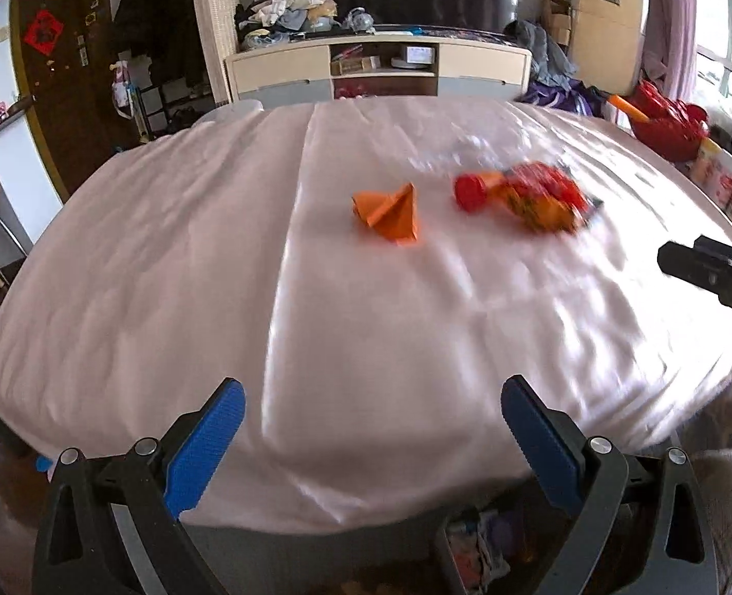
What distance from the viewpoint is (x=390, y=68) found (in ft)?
4.109

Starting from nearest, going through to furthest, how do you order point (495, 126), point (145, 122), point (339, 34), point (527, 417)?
point (527, 417), point (495, 126), point (339, 34), point (145, 122)

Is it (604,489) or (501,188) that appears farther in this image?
(501,188)

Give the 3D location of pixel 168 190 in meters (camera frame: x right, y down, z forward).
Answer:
(-0.219, -0.116, 0.286)

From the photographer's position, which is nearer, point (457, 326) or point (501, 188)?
point (457, 326)

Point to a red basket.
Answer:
(670, 125)

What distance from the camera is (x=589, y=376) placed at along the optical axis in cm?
13.4

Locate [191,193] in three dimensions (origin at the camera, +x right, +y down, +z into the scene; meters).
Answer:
(-0.177, -0.104, 0.274)

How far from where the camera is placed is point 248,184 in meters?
0.271

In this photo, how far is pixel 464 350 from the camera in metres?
0.152

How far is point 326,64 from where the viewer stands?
45.54 inches

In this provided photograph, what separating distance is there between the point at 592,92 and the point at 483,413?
190.1 centimetres

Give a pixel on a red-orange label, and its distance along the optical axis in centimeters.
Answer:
[524, 197], 19.4 centimeters

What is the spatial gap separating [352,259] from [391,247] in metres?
0.027

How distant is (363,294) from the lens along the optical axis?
0.178 metres

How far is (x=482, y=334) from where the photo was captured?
0.515 feet

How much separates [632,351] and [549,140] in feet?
1.099

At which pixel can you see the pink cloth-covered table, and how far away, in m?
[221, 268], 0.196 m

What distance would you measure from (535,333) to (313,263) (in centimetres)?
13.8

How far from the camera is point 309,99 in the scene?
1.267 m

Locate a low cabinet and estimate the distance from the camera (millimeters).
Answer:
(380, 71), 1246 millimeters
